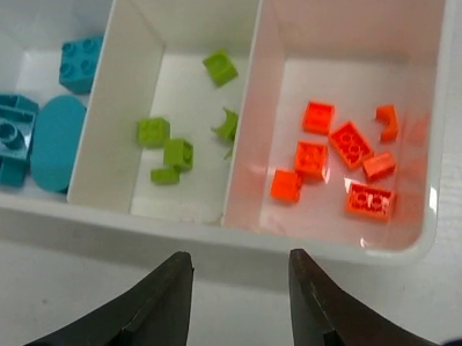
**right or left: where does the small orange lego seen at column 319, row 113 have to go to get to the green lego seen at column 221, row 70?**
left

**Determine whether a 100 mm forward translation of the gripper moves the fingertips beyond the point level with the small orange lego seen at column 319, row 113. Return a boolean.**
false

